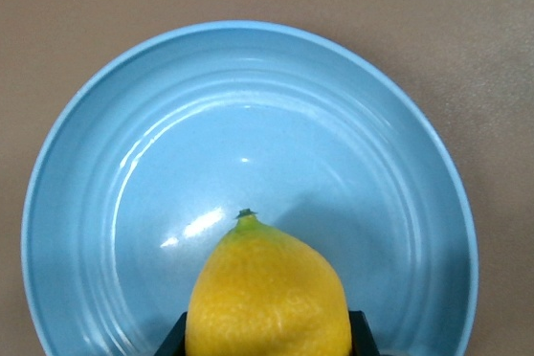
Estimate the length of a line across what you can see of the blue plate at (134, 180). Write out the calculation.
Physical size ≈ 18.6 cm
Edge pixels: (25, 204), (466, 196)
Size in the image = √((466 − 25)² + (204 − 196)²) = 441 px
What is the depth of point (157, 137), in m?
0.17
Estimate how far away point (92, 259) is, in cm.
18.4
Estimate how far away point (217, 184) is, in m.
0.17
